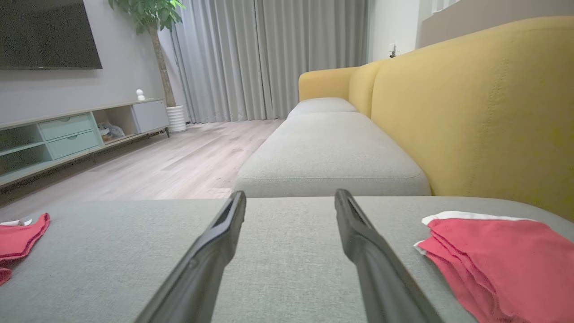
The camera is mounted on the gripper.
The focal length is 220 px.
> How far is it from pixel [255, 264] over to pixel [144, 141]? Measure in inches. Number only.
122.5
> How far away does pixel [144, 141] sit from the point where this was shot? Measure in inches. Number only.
108.6
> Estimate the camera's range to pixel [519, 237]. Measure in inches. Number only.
9.0
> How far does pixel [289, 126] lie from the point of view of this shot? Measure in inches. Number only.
44.5
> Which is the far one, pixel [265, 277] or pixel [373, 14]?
pixel [373, 14]
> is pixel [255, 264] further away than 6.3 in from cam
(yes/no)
yes
